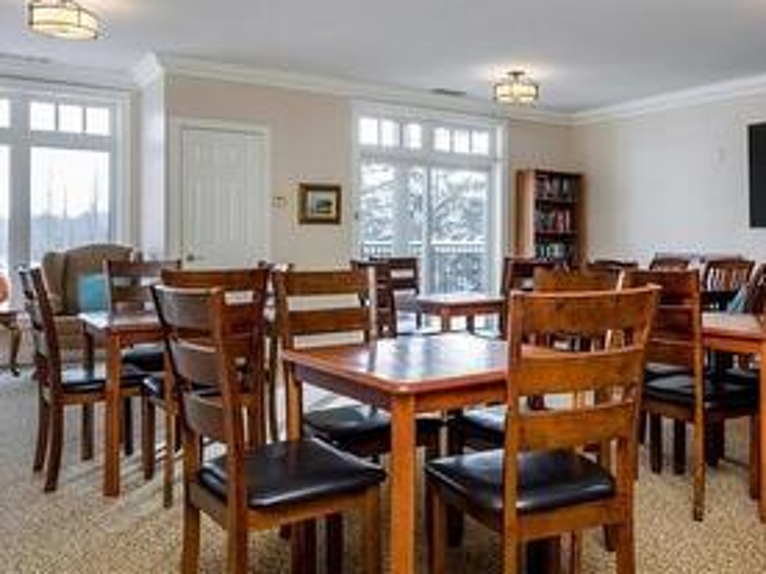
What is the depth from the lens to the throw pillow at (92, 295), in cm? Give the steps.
Opposite edges: (92, 272), (92, 313)
Real size parallel to the image plane ≈ 33.5 cm
Size in the image = 313 - 272 = 41 px
Focal length ≈ 740 px
Distance from the camera = focal length · real size / size in the image = 740 · 33.5 / 41 = 604.6 cm
